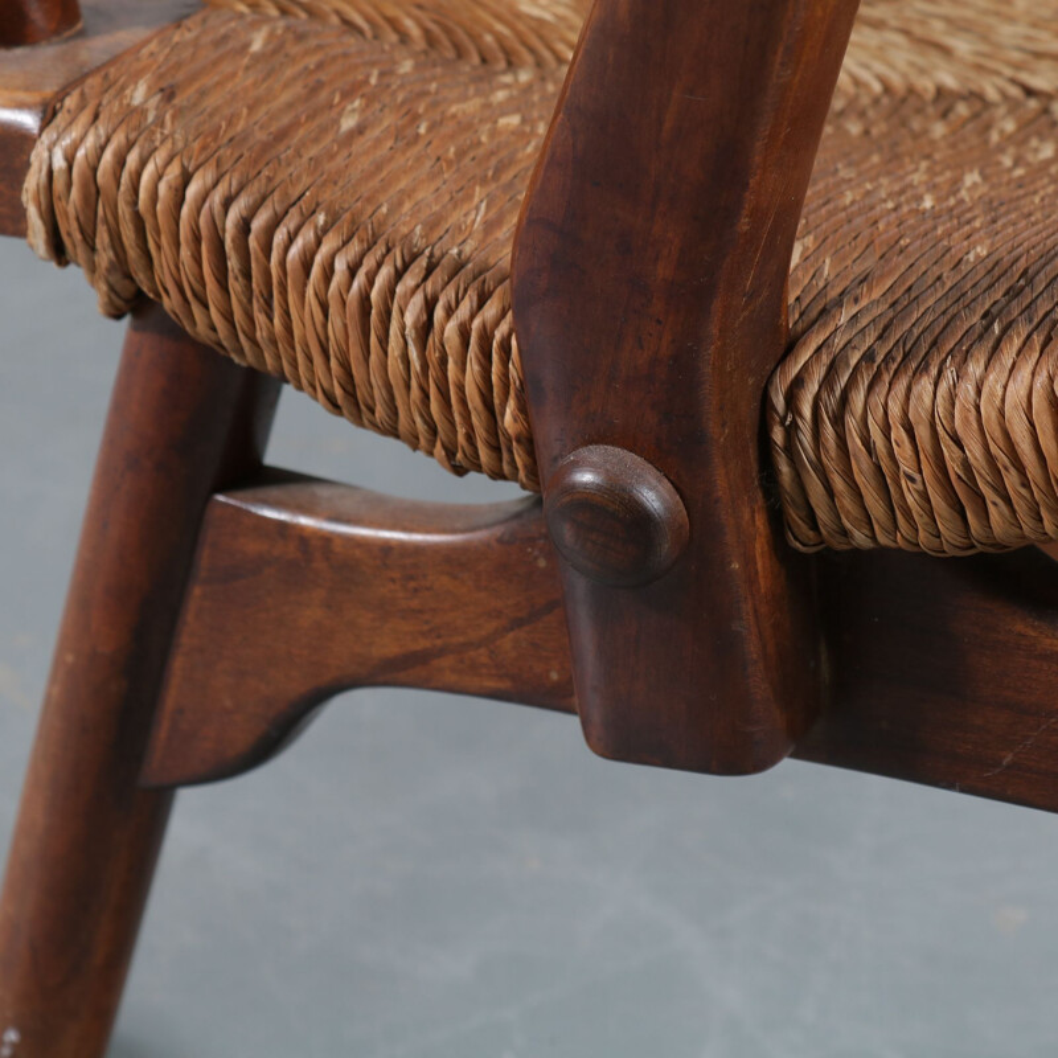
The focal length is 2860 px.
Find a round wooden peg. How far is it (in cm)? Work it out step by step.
Position in the image: (615, 516)
Endpoints: (558, 466), (669, 566)
Apparent span = sqrt((669 - 558)^2 + (566 - 466)^2) = 149 px
True span: about 2.5 cm
Depth = focal length * true span / apparent span = 2860 * 2.5 / 149 = 48.0 cm
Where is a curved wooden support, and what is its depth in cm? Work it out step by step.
Position in the image: (349, 615)
Endpoints: (171, 663), (552, 564)
Apparent span = sqrt((552 - 171)^2 + (663 - 564)^2) = 394 px
True span: about 8.1 cm
Depth = focal length * true span / apparent span = 2860 * 8.1 / 394 = 58.8 cm
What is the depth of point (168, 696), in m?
0.624
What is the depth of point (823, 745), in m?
0.546
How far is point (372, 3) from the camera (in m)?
0.594
